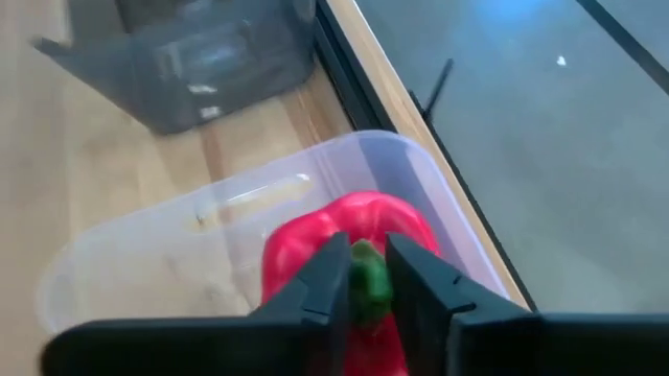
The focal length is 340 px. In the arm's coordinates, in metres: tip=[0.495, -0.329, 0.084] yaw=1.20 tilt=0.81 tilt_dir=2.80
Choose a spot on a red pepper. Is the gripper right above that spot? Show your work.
Red pepper: pixel (368, 214)
Going straight down, the gripper lands at: (373, 247)
Offset right in the picture ≈ -0.001 m
Offset up in the picture ≈ 0.011 m
Picture right, in the arm's axes = (cos(yaw), sin(yaw)) = (cos(1.20), sin(1.20)) = (0.362, 0.932)
Picture up, in the arm's axes = (-sin(yaw), cos(yaw)) = (-0.932, 0.362)
Move = offset right × picture right + offset up × picture up = -0.001 × (0.362, 0.932) + 0.011 × (-0.932, 0.362) = (-0.011, 0.003) m
Target = tip + move = (0.495, -0.329) + (-0.011, 0.003) = (0.484, -0.326) m
Distance to move = √((-0.011)² + 0.003²) = 0.011 m
Lined up (within 0.02 m)? 0.011 < 0.02, so yes
